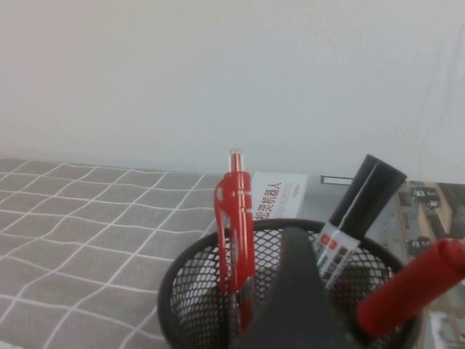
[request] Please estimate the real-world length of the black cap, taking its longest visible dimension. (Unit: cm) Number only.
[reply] 3.1
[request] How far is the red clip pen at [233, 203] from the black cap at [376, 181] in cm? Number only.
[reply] 5.9
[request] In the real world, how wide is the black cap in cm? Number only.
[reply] 1.5
